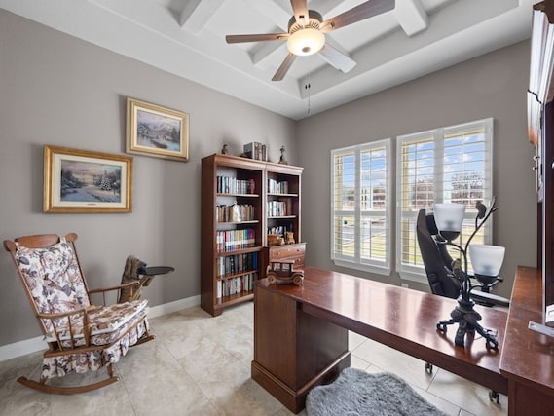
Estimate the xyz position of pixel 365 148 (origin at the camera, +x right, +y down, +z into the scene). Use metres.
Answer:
(1.29, -0.87, 3.65)

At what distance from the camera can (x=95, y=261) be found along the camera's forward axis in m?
2.49

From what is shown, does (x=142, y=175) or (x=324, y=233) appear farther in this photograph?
(x=324, y=233)

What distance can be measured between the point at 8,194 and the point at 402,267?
417cm

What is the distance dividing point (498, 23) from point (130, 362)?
4311mm

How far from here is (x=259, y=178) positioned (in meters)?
3.51

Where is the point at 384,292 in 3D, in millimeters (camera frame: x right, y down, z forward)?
(675, 535, 1585)

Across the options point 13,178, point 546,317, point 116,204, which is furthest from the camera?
point 116,204

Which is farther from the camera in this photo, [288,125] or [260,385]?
[288,125]

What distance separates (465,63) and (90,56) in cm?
399

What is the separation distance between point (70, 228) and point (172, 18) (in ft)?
7.53

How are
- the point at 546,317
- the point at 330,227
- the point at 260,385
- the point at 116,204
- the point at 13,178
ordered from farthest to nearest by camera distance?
the point at 330,227
the point at 116,204
the point at 13,178
the point at 260,385
the point at 546,317

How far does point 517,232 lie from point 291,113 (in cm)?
339

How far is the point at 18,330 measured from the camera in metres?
2.11

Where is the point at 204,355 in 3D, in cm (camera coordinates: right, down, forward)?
(-63, 127, 215)

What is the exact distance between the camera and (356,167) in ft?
12.3

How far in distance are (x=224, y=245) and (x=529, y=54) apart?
374 centimetres

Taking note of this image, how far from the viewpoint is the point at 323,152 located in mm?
4199

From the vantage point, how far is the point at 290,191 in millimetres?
4087

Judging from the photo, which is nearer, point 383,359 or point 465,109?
point 383,359

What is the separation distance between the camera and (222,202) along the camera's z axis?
3451 millimetres

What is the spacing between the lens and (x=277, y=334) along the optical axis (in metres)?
1.63

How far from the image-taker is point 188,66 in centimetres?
292
